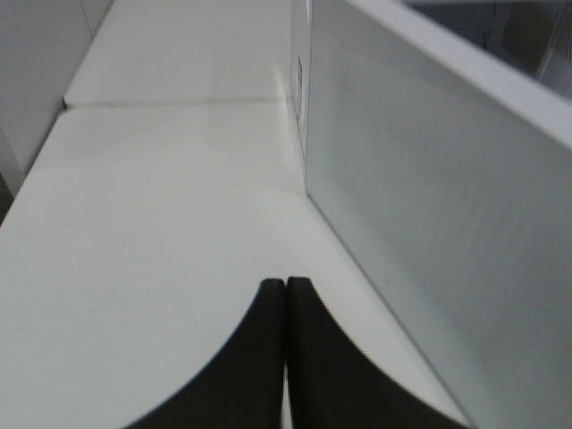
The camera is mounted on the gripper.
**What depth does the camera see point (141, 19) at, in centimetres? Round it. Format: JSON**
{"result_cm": 95}

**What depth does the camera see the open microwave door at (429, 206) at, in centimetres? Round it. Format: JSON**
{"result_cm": 33}

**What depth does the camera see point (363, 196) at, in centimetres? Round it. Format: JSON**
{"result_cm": 42}

